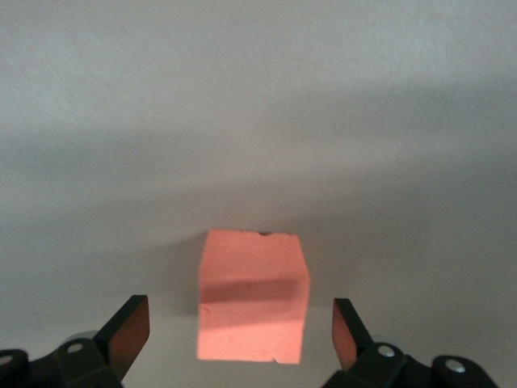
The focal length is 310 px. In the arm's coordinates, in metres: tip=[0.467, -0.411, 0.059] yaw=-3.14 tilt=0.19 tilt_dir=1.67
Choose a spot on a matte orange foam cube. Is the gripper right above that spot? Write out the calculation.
Matte orange foam cube: at (254, 274)
Going straight down, the gripper lands at: (241, 309)
Error right in the image ~ 0.007 m
Error up in the image ~ 0.019 m
Image right, in the arm's axes = (cos(yaw), sin(yaw)) = (cos(-3.14), sin(-3.14)) = (-1.000, -0.002)
Image up, in the arm's axes = (-sin(yaw), cos(yaw)) = (0.002, -1.000)
Move = error right * image right + error up * image up = 0.007 * (-1.000, -0.002) + 0.019 * (0.002, -1.000) = (-0.007, -0.019) m
Target = tip + move = (0.467, -0.411) + (-0.007, -0.019) = (0.460, -0.430) m
Length of the move = sqrt((-0.007)**2 + (-0.019)**2) = 0.02025 m
Lined up (within 0.02 m)? 0.02025 >= 0.02, so no
